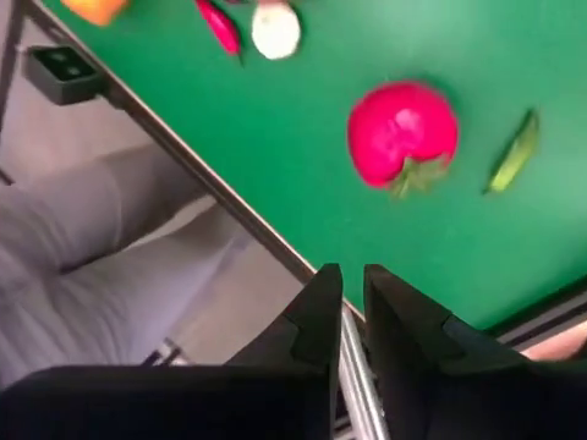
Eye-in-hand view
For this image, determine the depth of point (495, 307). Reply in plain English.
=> The camera sees point (495, 307) at a depth of 31.6 cm.
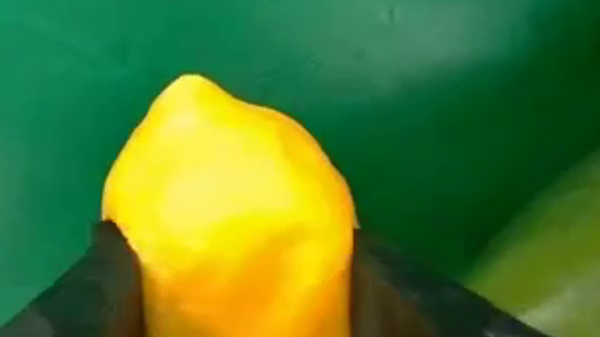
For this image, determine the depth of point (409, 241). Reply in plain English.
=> The camera sees point (409, 241) at a depth of 15.4 cm.
